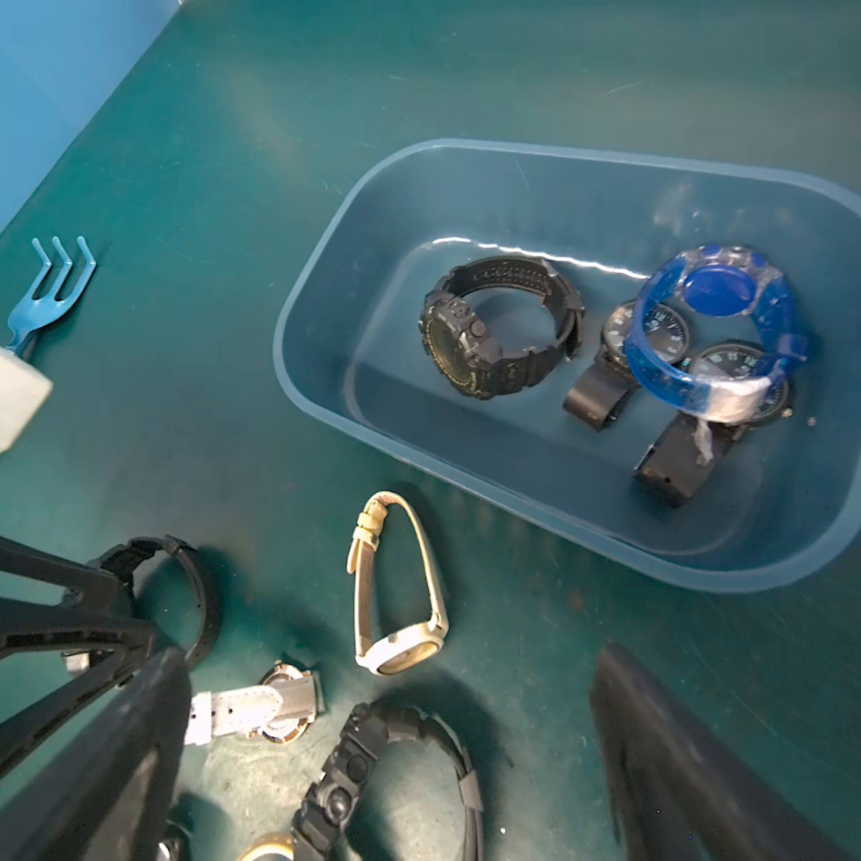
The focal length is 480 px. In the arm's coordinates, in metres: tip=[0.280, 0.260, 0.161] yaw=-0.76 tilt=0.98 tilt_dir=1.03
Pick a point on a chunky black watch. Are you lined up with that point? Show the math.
Chunky black watch: pixel (481, 369)
Spot straight below the gripper: (481, 690)
Error right in the image ≈ 0.018 m
Error up in the image ≈ 0.132 m
Image right, in the arm's axes = (cos(yaw), sin(yaw)) = (cos(-0.76), sin(-0.76)) = (0.725, -0.689)
Image up, in the arm's axes = (-sin(yaw), cos(yaw)) = (0.689, 0.725)
Move = error right × image right + error up × image up = 0.018 × (0.725, -0.689) + 0.132 × (0.689, 0.725) = (0.104, 0.083) m
Goal = tip + move = (0.280, 0.260) + (0.104, 0.083) = (0.384, 0.343) m
Length of the move = √(0.104² + 0.083²) = 0.133 m
Lined up (within 0.02 m)? 0.133 ≥ 0.02, so no
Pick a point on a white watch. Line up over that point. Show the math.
White watch: pixel (386, 656)
Spot straight below the gripper: (481, 690)
Error right in the image ≈ -0.035 m
Error up in the image ≈ 0.012 m
Image right, in the arm's axes = (cos(yaw), sin(yaw)) = (cos(-0.76), sin(-0.76)) = (0.725, -0.689)
Image up, in the arm's axes = (-sin(yaw), cos(yaw)) = (0.689, 0.725)
Move = error right × image right + error up × image up = -0.035 × (0.725, -0.689) + 0.012 × (0.689, 0.725) = (-0.017, 0.033) m
Goal = tip + move = (0.280, 0.260) + (-0.017, 0.033) = (0.263, 0.293) m
Length of the move = √((-0.017)² + 0.033²) = 0.037 m
Already lined up (within 0.02 m)? 0.037 ≥ 0.02, so no
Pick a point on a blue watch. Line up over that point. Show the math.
Blue watch: pixel (720, 279)
Spot straight below the gripper: (481, 690)
Error right in the image ≈ 0.131 m
Error up in the image ≈ 0.159 m
Image right, in the arm's axes = (cos(yaw), sin(yaw)) = (cos(-0.76), sin(-0.76)) = (0.725, -0.689)
Image up, in the arm's axes = (-sin(yaw), cos(yaw)) = (0.689, 0.725)
Move = error right × image right + error up × image up = 0.131 × (0.725, -0.689) + 0.159 × (0.689, 0.725) = (0.205, 0.025) m
Goal = tip + move = (0.280, 0.260) + (0.205, 0.025) = (0.485, 0.285) m
Length of the move = √(0.205² + 0.025²) = 0.207 m
Already lined up (within 0.02 m)? 0.207 ≥ 0.02, so no
